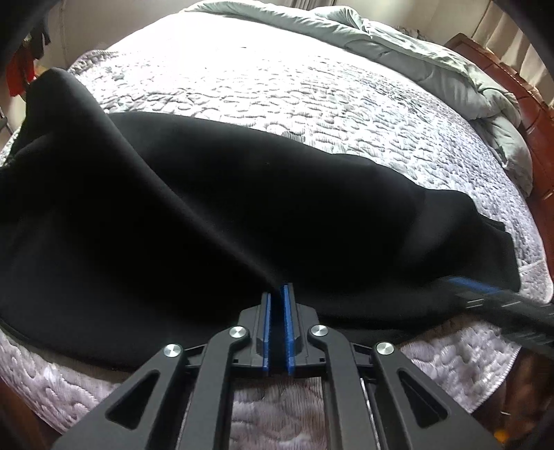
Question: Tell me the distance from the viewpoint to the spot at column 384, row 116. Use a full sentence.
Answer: Measured from the camera, the spot at column 384, row 116 is 273 mm away.

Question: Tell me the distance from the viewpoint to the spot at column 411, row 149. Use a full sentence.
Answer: Measured from the camera, the spot at column 411, row 149 is 243 mm away.

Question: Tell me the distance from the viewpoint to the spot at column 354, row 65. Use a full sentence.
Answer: Measured from the camera, the spot at column 354, row 65 is 460 mm away.

